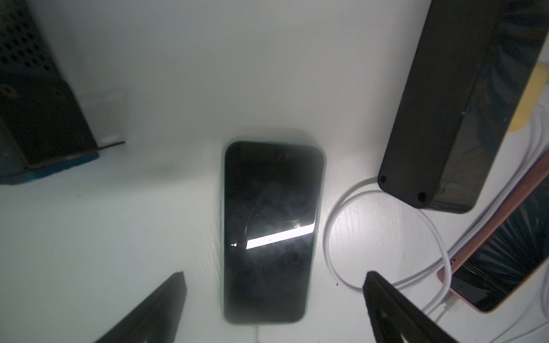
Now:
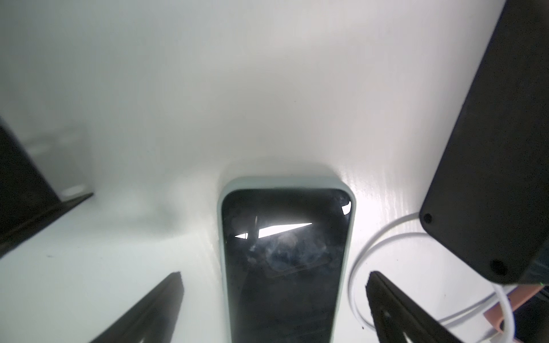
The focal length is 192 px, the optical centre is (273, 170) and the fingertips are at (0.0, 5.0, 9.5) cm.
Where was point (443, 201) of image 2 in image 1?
[393, 160]
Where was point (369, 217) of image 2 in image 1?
[339, 177]
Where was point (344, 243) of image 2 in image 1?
[318, 193]
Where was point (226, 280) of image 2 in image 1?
[223, 225]
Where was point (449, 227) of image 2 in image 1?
[395, 180]
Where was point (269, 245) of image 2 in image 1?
[260, 191]
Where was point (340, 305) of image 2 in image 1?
[315, 257]
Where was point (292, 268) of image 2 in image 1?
[277, 214]
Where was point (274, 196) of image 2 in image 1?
[265, 149]
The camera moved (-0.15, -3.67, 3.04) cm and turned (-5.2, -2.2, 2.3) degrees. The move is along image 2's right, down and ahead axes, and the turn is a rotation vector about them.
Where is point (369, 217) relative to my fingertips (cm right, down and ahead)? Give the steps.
Match in image 1: (339, 177)
Lens distortion: small
Corrected for the turn = (339, 177) rotated by (5.2, 2.2, -2.3) degrees = (347, 157)
Disparity in y = 157 - 217 = -60 px
Pixels from centre = 157 - 170 = -13 px
Depth = (focal length × move down - pixels from centre × move ahead) / disparity = (192 × (-3.67) - (-13) × 3.04) / (-60) = (-704.64 - (-39.52)) / (-60) = -665.12 / (-60) = 11.1 cm
Right of the camera ≈ 5.5 cm
Down from the camera ≈ 2.5 cm
From the fingertips = (right, down, depth) - fingertips = (5.5, 2.5, 11.1) - (0.0, 5.0, 9.5) = (5.5, -2.5, 1.6) cm
Between the fingers? no
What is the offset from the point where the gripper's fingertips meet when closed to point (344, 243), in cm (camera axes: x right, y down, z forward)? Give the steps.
Match in image 1: (318, 193)
Lens distortion: small
Corrected for the turn = (318, 193) rotated by (5.2, 2.2, -2.3) degrees = (326, 174)
Disparity in y = 174 - 243 = -69 px
Pixels from centre = 174 - 170 = 4 px
Depth = (focal length × move down - pixels from centre × move ahead) / disparity = (192 × (-3.67) - 4 × 3.04) / (-69) = (-704.64 - 12.16) / (-69) = -716.8 / (-69) = 10.4 cm
Right of the camera ≈ 3.8 cm
Down from the camera ≈ 3.7 cm
From the fingertips = (right, down, depth) - fingertips = (3.8, 3.7, 10.4) - (0.0, 5.0, 9.5) = (3.8, -1.3, 0.9) cm
Between the fingers? maybe
